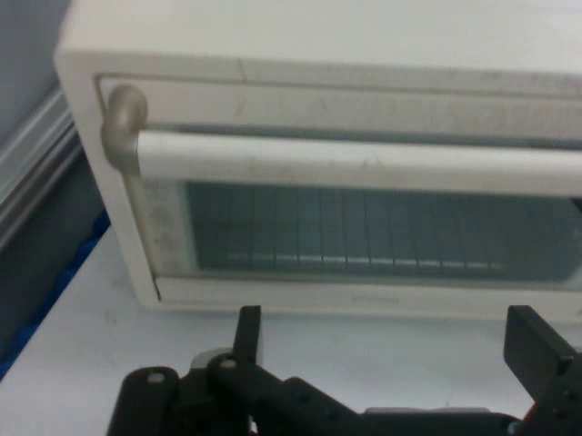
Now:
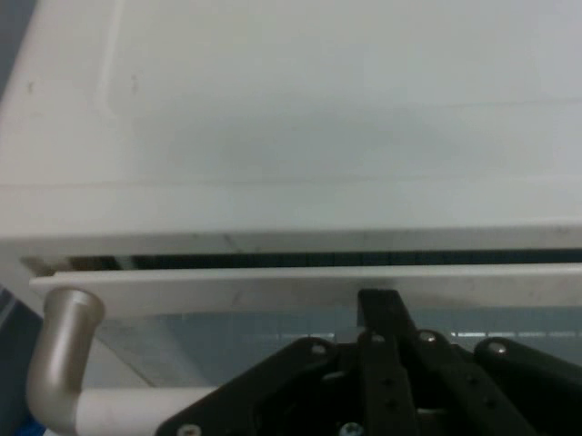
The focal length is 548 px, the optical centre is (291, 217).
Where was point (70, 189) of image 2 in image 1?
[132, 25]
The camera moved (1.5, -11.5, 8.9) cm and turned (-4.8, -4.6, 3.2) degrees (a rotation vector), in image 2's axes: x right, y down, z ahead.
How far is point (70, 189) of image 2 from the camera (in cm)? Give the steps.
In image 1: (132, 25)
Lens distortion: small
Without the rotation = (132, 25) rotated by (4.8, 4.6, -3.2) degrees = (163, -15)
Disparity in y = -15 - 189 = -204 px
Pixels from centre = -15 - 217 = -232 px
Depth = (focal length * move down - pixels from centre * move ahead) / disparity = (548 * (-11.5) - (-232) * 8.9) / (-204) = (-6302 - (-2064.8)) / (-204) = -4237.2 / (-204) = 20.8 cm
